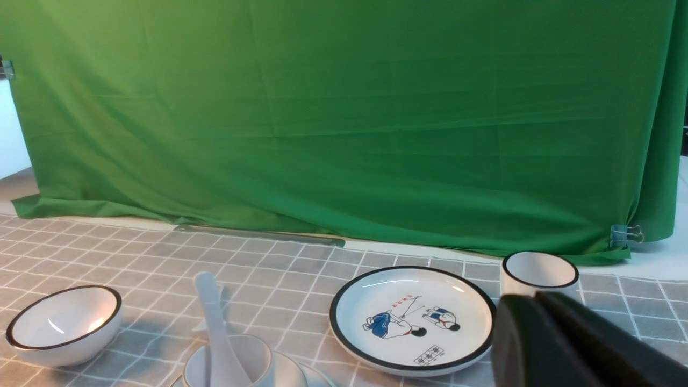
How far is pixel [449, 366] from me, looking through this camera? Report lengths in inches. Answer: 18.7 in.
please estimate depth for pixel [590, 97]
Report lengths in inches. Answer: 23.7 in.
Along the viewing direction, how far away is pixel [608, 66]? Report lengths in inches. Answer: 23.0 in.
